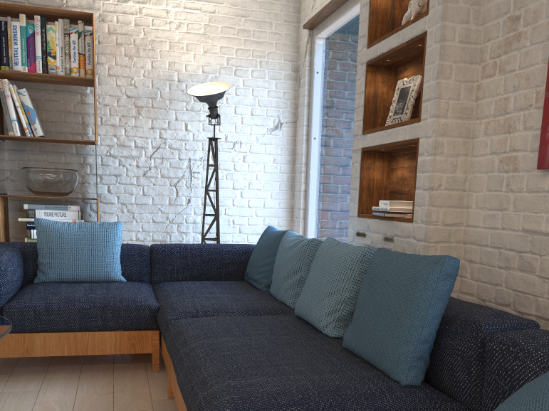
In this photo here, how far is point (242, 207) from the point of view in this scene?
5305 mm

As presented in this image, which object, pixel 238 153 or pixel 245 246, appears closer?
pixel 245 246

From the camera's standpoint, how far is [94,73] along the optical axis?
4.61 metres

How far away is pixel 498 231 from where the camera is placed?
2.47 m

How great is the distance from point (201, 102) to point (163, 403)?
2930 mm

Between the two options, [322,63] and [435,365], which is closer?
[435,365]

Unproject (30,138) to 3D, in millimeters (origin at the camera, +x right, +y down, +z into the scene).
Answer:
(-1694, -450, 4545)

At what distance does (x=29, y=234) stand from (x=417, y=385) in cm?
356

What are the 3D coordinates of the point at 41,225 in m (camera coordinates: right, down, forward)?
(-1.42, 0.13, 3.88)

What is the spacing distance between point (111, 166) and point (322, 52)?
1.87 metres

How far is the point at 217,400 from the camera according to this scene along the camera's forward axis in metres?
1.72

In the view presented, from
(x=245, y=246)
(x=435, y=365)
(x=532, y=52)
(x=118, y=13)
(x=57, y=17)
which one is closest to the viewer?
(x=435, y=365)

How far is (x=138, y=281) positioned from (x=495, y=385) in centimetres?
290

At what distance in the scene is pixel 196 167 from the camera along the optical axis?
521 cm

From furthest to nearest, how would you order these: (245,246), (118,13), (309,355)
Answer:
(118,13) > (245,246) > (309,355)

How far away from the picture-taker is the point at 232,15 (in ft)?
17.3

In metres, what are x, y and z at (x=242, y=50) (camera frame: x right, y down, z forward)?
(-0.25, -1.22, 5.29)

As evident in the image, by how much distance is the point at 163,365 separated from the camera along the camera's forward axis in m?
3.53

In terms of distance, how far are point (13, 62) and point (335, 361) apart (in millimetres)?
3502

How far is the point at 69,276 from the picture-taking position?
3.84 metres

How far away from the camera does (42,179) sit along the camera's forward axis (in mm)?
4559

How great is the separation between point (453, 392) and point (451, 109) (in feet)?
4.28

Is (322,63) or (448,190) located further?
(322,63)
